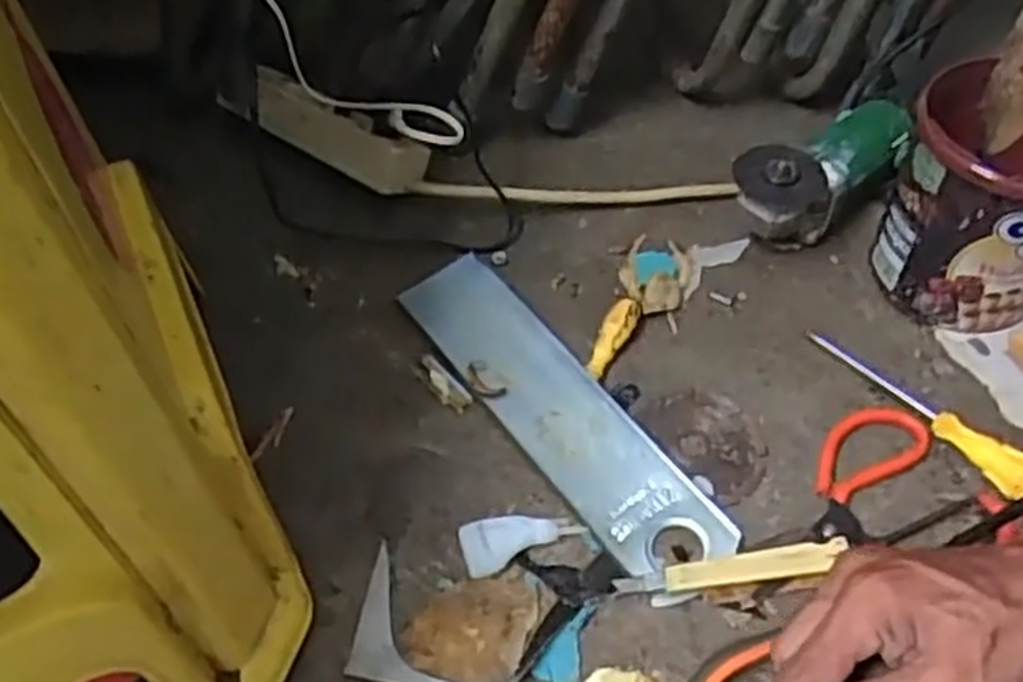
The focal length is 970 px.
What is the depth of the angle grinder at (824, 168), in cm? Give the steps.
Opposite edges: (736, 196), (911, 127)
True size ≈ 15.6 cm
Size in pixels = √((911 - 736)² + (196 - 127)²) = 188 px
Depth = focal length × true size / size in pixels = 970 × 15.6 / 188 = 80.5 cm
